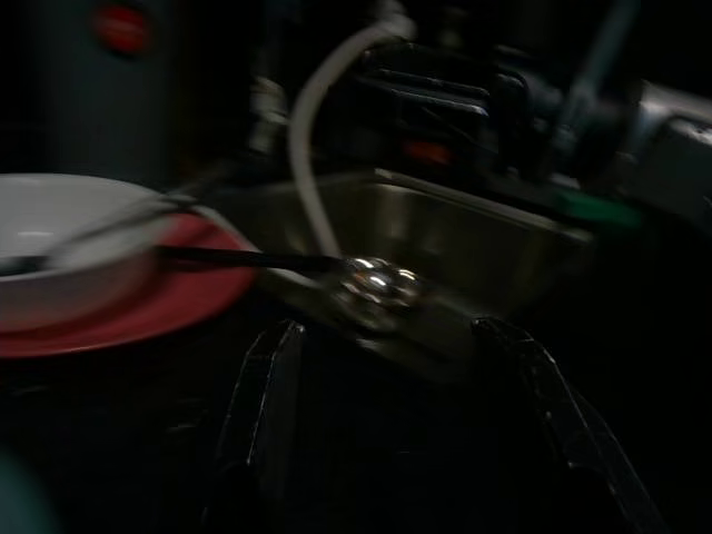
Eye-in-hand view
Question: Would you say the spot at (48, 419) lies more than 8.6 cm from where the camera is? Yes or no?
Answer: Yes.

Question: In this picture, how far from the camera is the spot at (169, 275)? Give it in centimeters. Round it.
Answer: 31

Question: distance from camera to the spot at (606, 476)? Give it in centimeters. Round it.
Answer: 6

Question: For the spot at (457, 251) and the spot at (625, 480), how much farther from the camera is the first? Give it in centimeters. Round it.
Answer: 69

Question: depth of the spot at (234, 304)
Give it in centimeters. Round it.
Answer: 30

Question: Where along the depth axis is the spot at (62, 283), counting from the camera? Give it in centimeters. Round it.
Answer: 22

